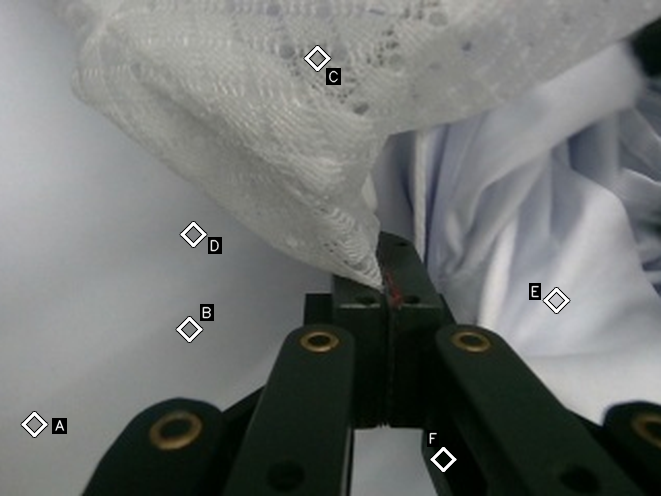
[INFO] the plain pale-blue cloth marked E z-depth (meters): 0.167
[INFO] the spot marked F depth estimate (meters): 0.070
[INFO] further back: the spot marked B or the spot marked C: spot marked B
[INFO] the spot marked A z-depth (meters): 0.132
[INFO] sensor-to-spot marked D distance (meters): 0.159
